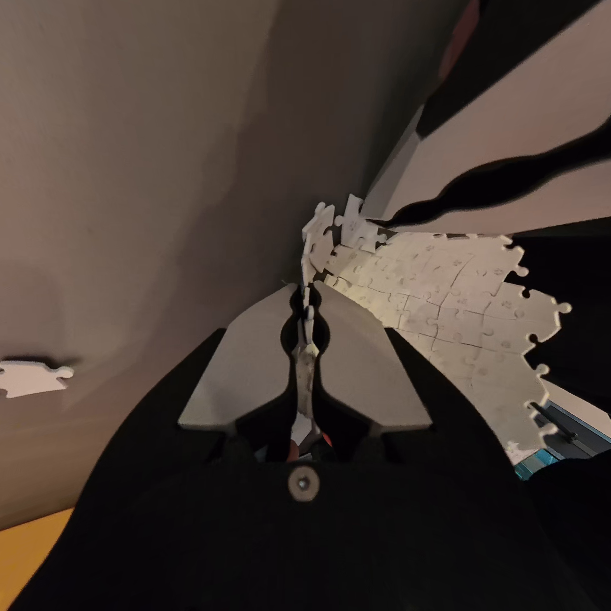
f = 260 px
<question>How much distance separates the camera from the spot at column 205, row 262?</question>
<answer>4.5 inches.</answer>
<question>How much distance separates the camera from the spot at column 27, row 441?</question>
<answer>5.0 inches.</answer>
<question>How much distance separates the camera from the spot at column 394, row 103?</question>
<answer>4.4 inches.</answer>
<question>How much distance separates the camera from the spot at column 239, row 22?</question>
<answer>2.9 inches.</answer>
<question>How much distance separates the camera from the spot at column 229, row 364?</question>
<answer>3.1 inches.</answer>
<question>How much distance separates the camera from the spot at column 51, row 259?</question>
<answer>3.4 inches.</answer>
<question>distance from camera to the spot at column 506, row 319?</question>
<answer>6.1 inches.</answer>
